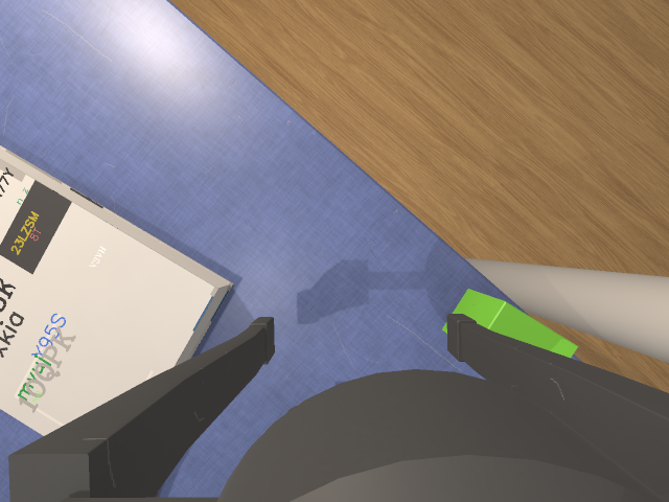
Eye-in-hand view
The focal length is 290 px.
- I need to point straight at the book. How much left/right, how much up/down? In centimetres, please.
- Getting the TCP in line with the book takes 17 centimeters to the left and 1 centimeter up.
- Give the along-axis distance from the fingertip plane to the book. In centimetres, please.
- Moving straight along its axis, the tool tip reaches the level of the book after 2 centimeters.
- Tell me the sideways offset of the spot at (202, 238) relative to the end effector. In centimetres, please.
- The lateral offset of the spot at (202, 238) from the gripper fingertips is 11 centimeters to the left.
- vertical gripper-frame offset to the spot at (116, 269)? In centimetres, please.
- From the hand camera's perspective, the spot at (116, 269) is offset from the gripper centerline by 3 centimeters up.
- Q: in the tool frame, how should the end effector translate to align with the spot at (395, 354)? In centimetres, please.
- Lining the jaws up with the spot at (395, 354) requires a translation of 3 centimeters to the right and 3 centimeters down.
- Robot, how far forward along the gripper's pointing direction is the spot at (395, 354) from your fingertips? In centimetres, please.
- Along the tool axis, the spot at (395, 354) sits beyond the tool tip by 4 centimeters.
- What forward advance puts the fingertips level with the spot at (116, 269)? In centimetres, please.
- Along the tool axis, the spot at (116, 269) sits beyond the tool tip by 2 centimeters.
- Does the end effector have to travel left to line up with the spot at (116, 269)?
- Yes
